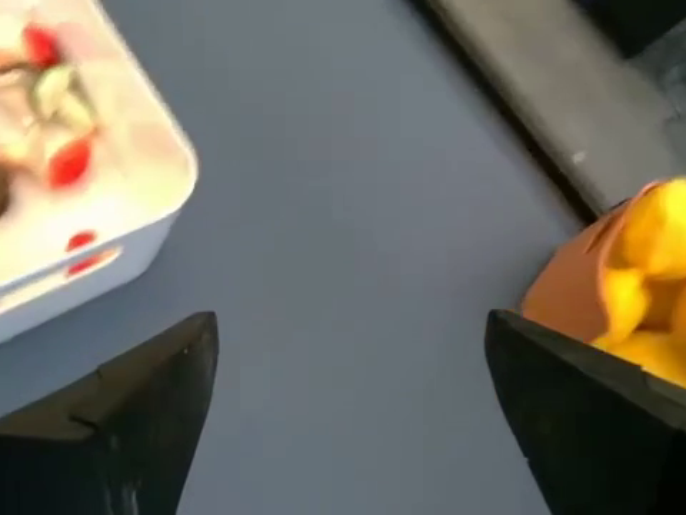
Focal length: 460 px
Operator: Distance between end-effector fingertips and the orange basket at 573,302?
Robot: About 8.4 in.
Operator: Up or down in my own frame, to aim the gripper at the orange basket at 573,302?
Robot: Down.
